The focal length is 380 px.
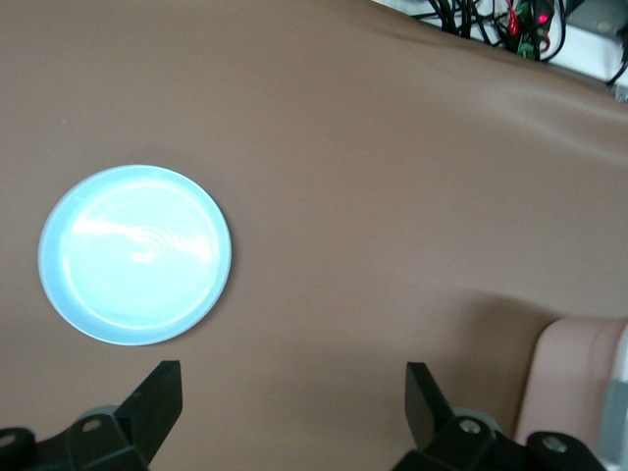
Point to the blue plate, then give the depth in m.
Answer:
[133, 253], 0.401 m

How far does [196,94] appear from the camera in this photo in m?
0.439

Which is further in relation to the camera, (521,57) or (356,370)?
(521,57)

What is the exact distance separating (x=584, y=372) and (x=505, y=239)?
0.556 feet

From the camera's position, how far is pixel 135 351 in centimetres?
39.2

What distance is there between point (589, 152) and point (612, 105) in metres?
0.076

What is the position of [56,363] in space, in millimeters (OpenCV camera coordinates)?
(-263, 125, 380)

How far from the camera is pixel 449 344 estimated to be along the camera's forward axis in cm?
44.3

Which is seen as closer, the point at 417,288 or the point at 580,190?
the point at 417,288

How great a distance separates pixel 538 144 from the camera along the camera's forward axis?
0.496m

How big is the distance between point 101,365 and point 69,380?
0.107 feet

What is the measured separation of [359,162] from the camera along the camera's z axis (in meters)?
0.457

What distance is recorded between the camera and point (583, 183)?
499mm

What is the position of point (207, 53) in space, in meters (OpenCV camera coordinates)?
(-0.130, -0.220, 0.448)

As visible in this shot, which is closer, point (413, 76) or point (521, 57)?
point (413, 76)

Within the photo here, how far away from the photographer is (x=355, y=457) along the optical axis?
0.410m

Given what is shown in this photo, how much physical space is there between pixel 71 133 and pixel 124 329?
0.725ft

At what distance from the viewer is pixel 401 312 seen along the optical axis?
440mm
